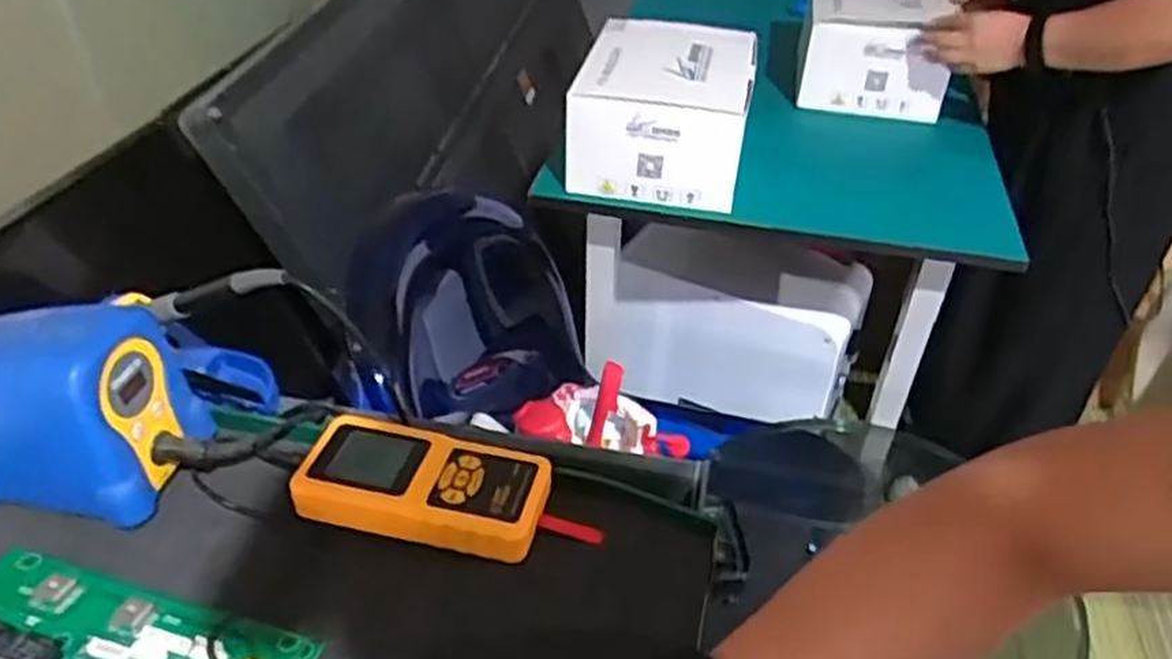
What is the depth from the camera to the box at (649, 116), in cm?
106.3
